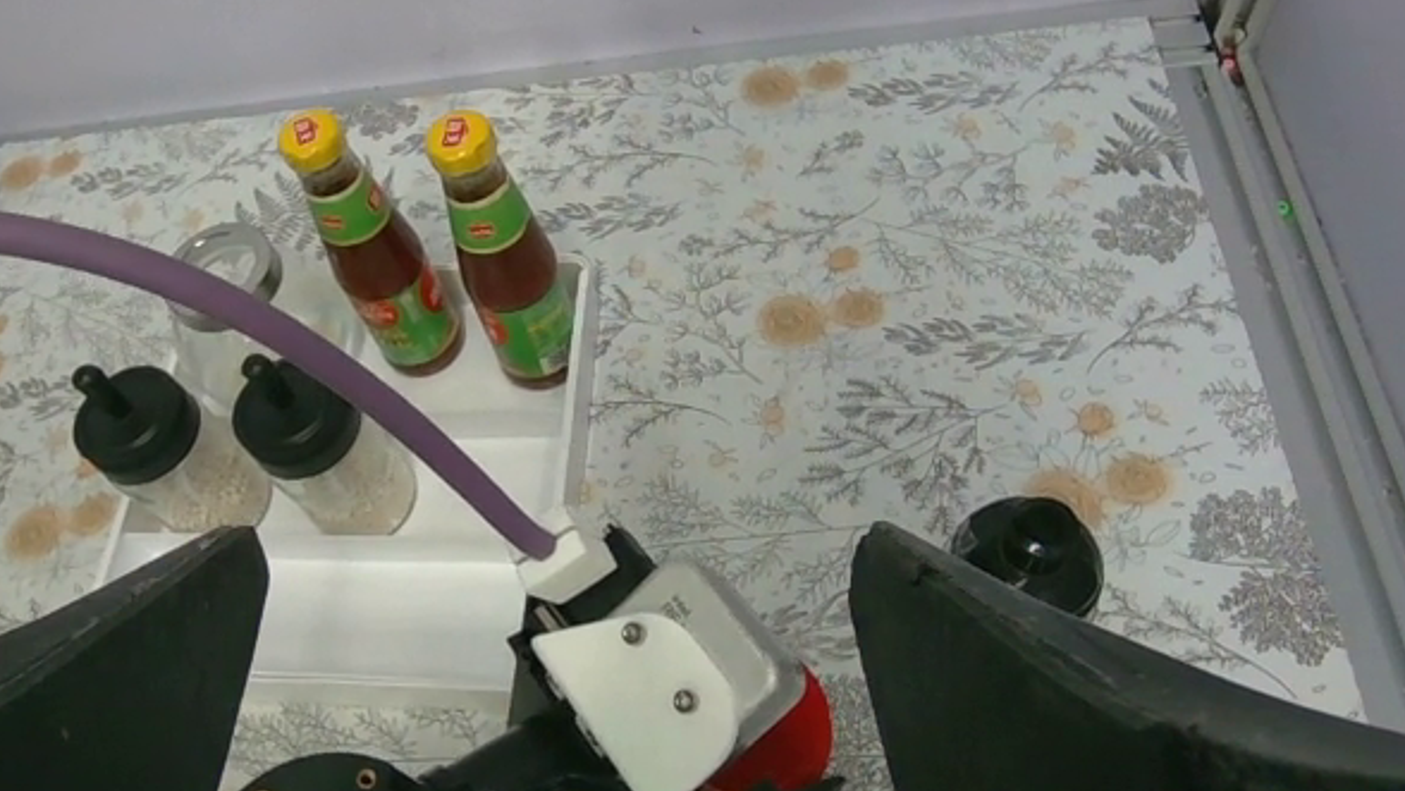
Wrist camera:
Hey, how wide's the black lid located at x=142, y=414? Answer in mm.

66mm

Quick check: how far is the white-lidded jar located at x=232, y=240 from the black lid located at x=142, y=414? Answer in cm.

12.4cm

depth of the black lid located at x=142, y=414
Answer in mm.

540mm

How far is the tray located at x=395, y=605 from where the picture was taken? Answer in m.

0.579m

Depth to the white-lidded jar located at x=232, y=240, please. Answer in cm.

60.5cm

